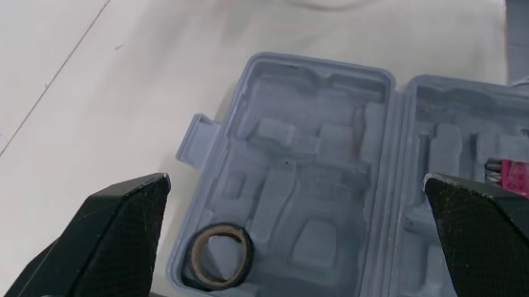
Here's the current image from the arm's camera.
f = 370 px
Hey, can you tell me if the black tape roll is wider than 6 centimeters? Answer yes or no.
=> No.
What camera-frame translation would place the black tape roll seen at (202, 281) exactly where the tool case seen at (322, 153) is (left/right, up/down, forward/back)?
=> 8.0 centimeters right; 7.9 centimeters up; 4.3 centimeters forward.
